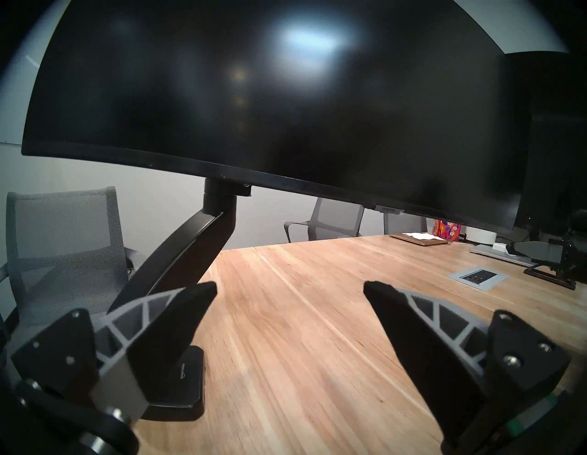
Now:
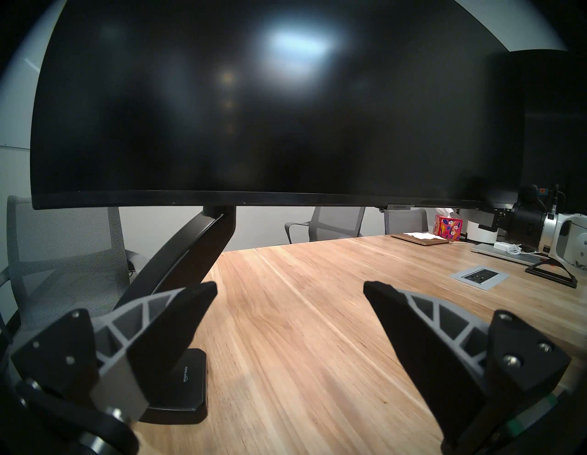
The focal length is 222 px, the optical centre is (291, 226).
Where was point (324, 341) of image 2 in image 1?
[321, 340]
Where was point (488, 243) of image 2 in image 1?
[487, 244]
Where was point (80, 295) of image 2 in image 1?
[78, 292]
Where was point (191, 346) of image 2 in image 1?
[190, 345]
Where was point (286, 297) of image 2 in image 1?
[284, 296]
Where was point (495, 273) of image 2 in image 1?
[494, 274]
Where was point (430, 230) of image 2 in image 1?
[429, 231]
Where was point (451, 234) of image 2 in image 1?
[450, 235]
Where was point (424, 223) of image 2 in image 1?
[423, 224]
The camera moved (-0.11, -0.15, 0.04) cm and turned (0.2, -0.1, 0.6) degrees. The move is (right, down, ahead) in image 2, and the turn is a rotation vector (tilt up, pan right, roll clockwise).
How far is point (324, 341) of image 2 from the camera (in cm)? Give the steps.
In image 1: (321, 340)
Lens distortion: small
Corrected for the turn = (321, 340) rotated by (-0.2, 0.1, -0.6) degrees = (323, 341)
Parallax in x = 323 - 324 = -1 px, too small to triangulate
Estimated depth ≈ 33.5 cm
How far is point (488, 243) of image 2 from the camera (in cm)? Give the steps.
In image 1: (487, 244)
Lens distortion: too large to triangulate
Estimated depth ≈ 103.0 cm
